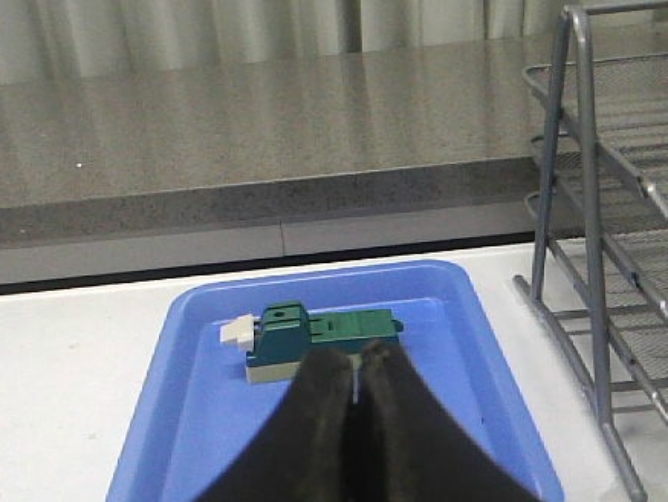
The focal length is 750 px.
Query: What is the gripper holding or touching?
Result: The gripper doesn't appear to be holding anything, though its blurry dark fingers make it hard to be certain.
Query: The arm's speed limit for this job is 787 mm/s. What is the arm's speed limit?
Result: The arm's speed limit is 787 mm/s.
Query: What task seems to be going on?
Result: The gripper seems to be lined up to pick up or having just placed a green and white object in a blue tray.
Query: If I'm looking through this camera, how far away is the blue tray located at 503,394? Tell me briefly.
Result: I'd estimate 19.6 inches.
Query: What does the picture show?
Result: A green and white plastic-looking part lies in a blue tray on a white surface, with a grey metal wire rack on the right, a speckled ledge behind, and dark blurry gripper fingers in front.
